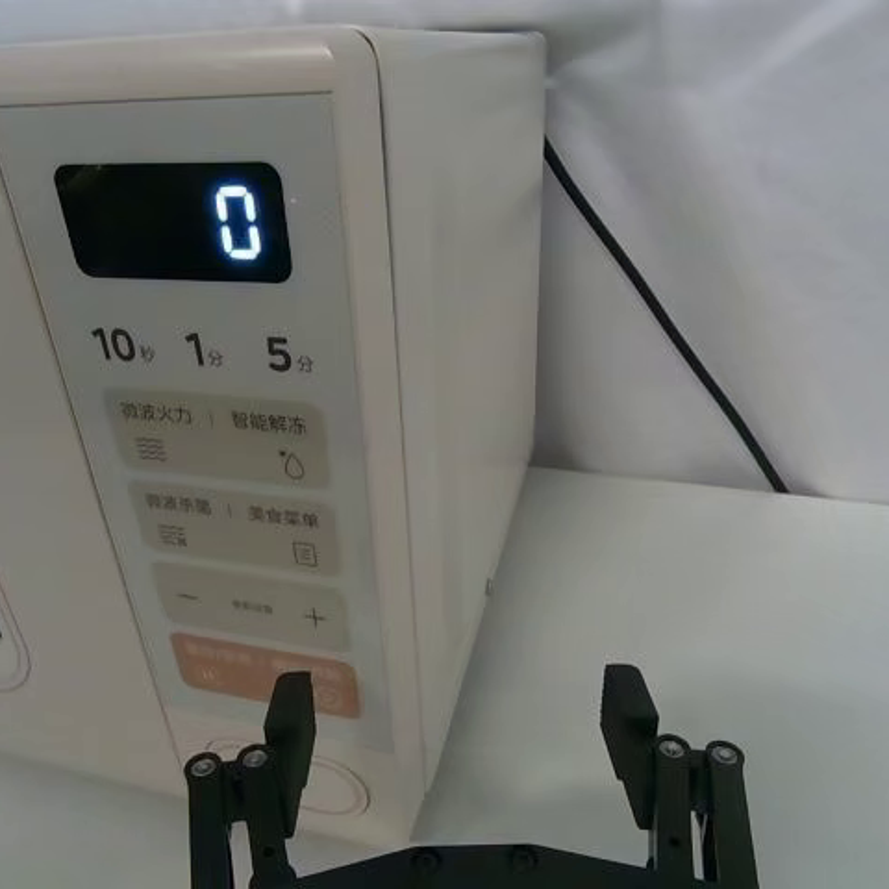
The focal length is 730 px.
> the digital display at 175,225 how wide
About 2.4 cm
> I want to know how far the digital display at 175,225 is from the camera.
About 15.4 cm
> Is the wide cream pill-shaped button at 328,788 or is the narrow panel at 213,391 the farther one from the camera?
The wide cream pill-shaped button
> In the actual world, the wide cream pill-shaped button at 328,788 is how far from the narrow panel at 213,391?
About 14.0 cm
